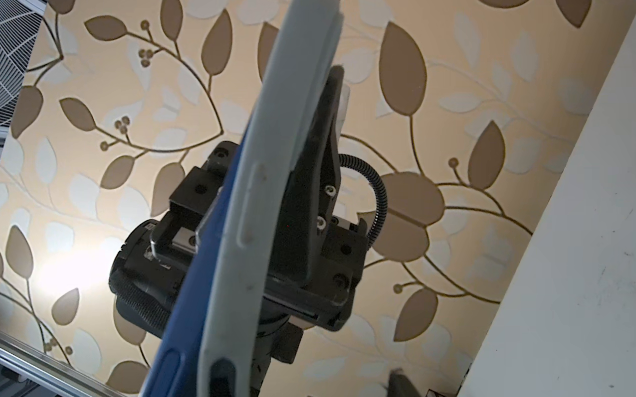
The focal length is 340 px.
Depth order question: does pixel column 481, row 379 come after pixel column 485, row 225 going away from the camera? No.
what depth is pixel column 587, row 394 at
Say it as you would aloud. Three hundred thirty-seven millimetres.
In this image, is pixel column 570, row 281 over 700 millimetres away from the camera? No.
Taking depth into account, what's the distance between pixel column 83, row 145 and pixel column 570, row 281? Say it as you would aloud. Eight hundred sixteen millimetres.
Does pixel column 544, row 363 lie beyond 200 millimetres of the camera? Yes.
